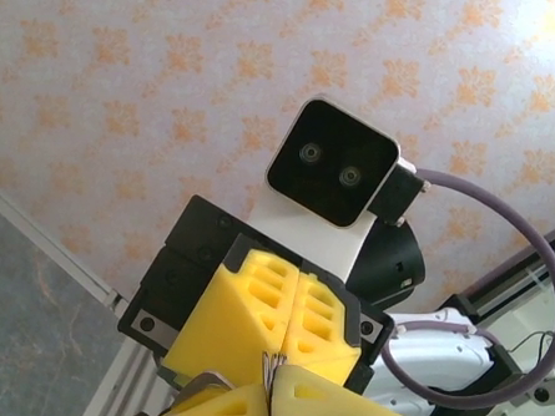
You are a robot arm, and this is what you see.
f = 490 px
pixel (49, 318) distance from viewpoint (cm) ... 54.2
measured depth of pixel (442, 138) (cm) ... 65.4
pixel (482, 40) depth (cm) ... 61.4
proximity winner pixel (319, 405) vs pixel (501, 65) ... pixel (319, 405)
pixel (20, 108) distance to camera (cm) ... 65.9
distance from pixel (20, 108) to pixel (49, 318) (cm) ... 30.0
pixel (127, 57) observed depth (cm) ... 63.4
